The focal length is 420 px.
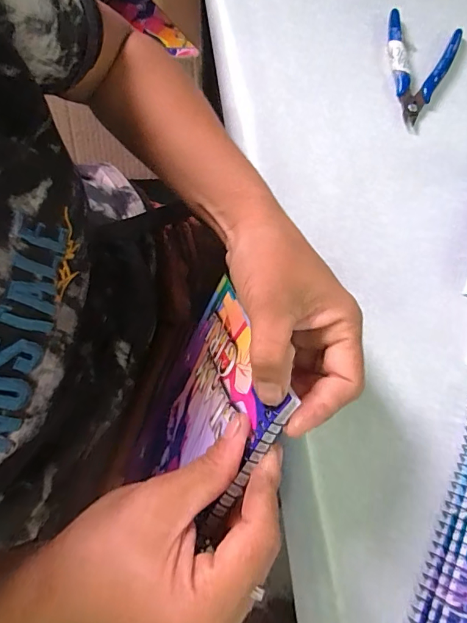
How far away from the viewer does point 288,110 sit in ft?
1.138

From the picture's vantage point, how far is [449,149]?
1.131 ft

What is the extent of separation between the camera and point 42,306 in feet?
0.868

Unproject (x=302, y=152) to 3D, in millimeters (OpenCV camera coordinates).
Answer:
(60, -145, 342)

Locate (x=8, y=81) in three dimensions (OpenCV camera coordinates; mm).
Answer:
(-130, -135, 216)

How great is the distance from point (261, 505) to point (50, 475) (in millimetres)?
243

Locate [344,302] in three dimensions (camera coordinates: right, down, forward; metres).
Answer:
(0.061, -0.011, 0.232)

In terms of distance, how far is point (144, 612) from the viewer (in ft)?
0.638

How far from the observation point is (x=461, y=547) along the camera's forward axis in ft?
0.953

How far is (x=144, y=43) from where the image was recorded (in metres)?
0.285

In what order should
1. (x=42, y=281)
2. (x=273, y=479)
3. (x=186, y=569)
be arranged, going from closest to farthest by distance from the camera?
(x=186, y=569), (x=273, y=479), (x=42, y=281)

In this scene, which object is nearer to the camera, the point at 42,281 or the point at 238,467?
the point at 238,467

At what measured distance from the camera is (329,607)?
1.064ft

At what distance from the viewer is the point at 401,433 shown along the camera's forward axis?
12.80 inches

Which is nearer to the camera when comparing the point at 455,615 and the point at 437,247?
the point at 455,615

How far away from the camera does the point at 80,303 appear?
30.7cm

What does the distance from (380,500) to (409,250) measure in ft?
0.583

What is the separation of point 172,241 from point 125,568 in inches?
12.60

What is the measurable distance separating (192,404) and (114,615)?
0.127m

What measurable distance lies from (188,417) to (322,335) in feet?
0.405

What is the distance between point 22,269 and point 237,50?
0.281 meters

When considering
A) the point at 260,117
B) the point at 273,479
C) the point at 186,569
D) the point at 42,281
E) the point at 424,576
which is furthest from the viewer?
the point at 260,117

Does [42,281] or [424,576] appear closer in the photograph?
[42,281]
